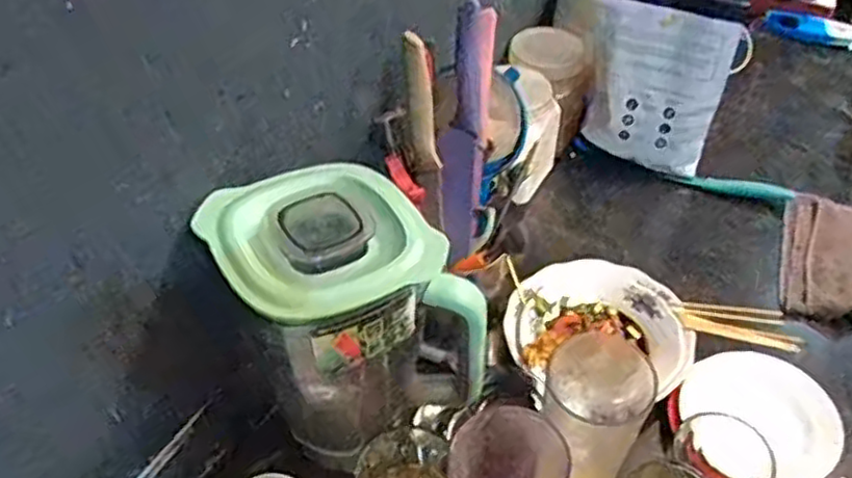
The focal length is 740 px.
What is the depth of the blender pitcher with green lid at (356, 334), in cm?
57.2
